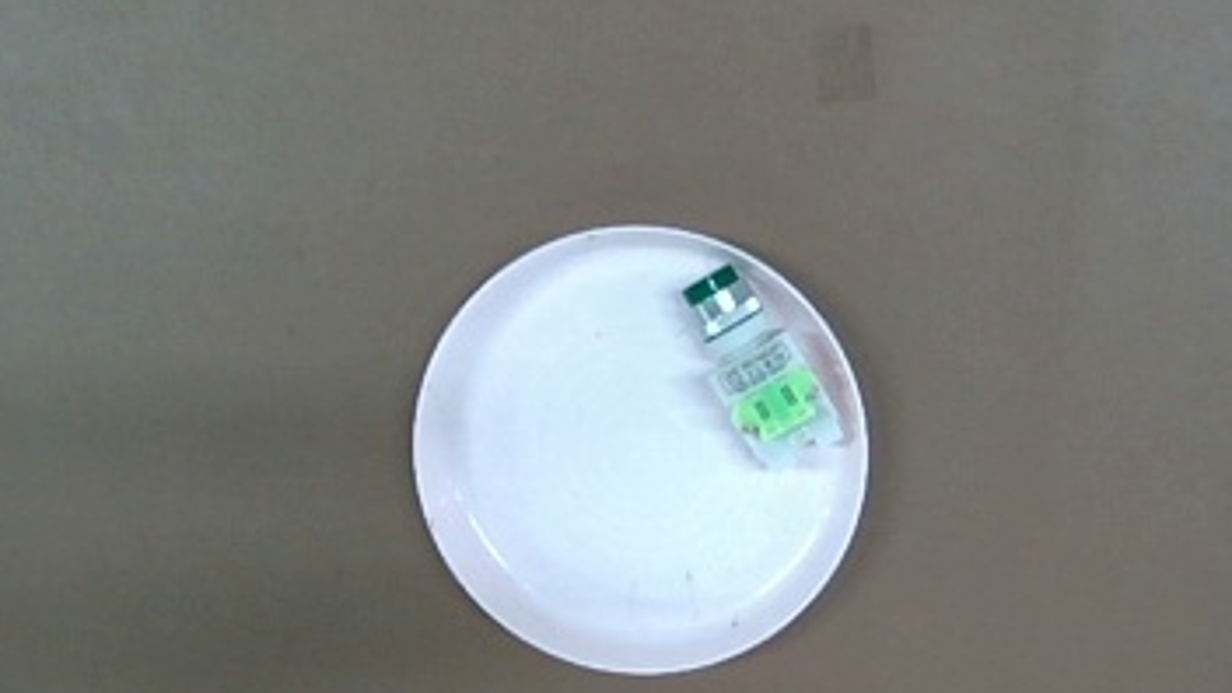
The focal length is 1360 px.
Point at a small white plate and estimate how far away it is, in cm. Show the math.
Location: (593, 491)
Edges: (414, 451), (866, 451)
Size in the image = 866 − 414 = 452 px
True size ≈ 18.5 cm
Depth = focal length × true size ÷ size in the image = 1360 × 18.5 ÷ 452 = 55.7 cm
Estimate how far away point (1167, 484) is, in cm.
56.5
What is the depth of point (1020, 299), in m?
0.555
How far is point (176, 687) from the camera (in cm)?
59.0
